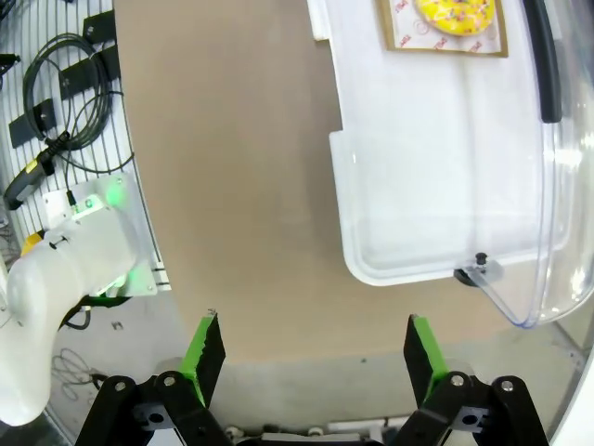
Prompt: How far are the spot at [206, 277] and the spot at [187, 156] from each other? (Unit: centimetres)
Response: 15.9cm.

Prompt: How far are the spot at [85, 183] and the spot at [122, 399] from each other? (Unit: centimetres)
Response: 59.8cm.

Prompt: How far are the spot at [129, 389] and the spot at [265, 399] from each other? (Unit: centimetres)
Response: 186.4cm.

Prompt: What depth does the camera see the spot at [187, 156] at? (Unit: centimetres)
Response: 38.1cm.

Prompt: The spot at [265, 399]: how much farther than the spot at [206, 277]? (Unit: centimetres)
Response: 129.1cm.

Prompt: distance from camera to the spot at [129, 389]? (Unit: centimetres)
Response: 9.0cm.

Prompt: Compute the depth of the spot at [85, 183] in camera coordinates. (Unit: centimetres)
Response: 54.9cm.

Prompt: For the spot at [198, 144] and the spot at [122, 399], whose distance to the camera is larger?
Response: The spot at [198, 144].

